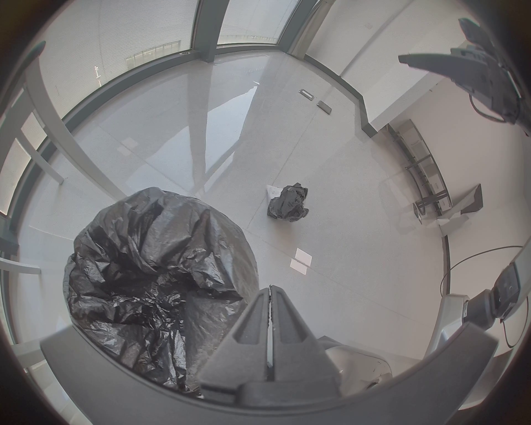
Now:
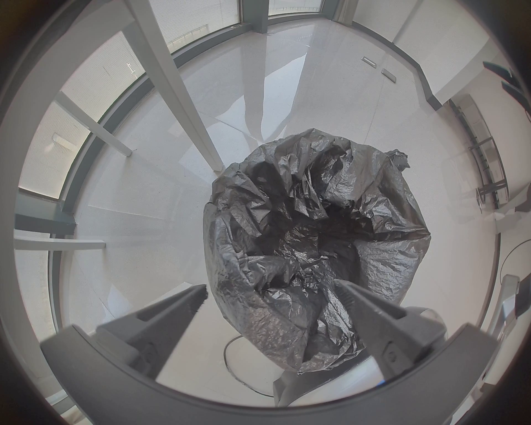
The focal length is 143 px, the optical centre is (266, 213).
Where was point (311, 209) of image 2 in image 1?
[141, 263]
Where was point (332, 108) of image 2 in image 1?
[249, 142]
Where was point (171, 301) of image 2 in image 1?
on the gripper
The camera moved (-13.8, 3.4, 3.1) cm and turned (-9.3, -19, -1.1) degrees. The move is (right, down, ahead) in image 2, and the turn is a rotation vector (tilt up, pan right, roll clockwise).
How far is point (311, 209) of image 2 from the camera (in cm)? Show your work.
In image 1: (141, 263)
Lens distortion: too large to triangulate
Depth ≈ 14.0 cm
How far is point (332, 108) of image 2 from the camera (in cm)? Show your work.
In image 1: (249, 142)
Lens distortion: too large to triangulate
Depth ≈ 42.3 cm
